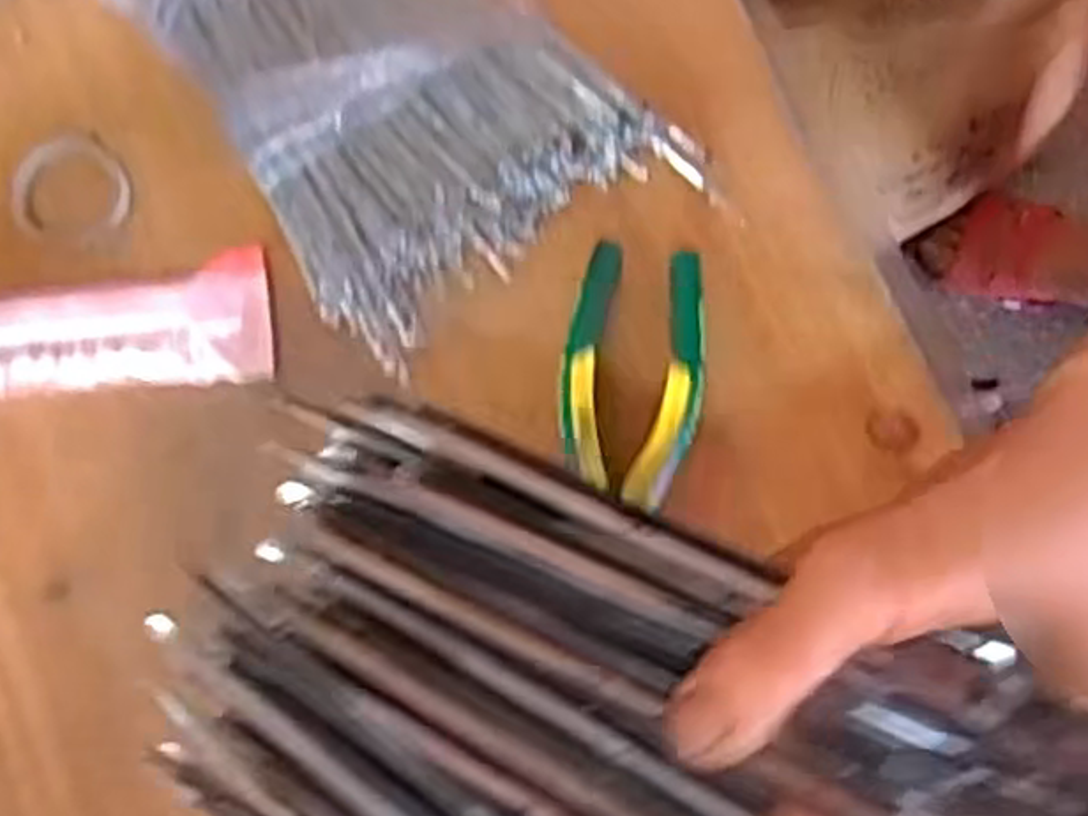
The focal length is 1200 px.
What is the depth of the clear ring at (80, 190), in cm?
49.9
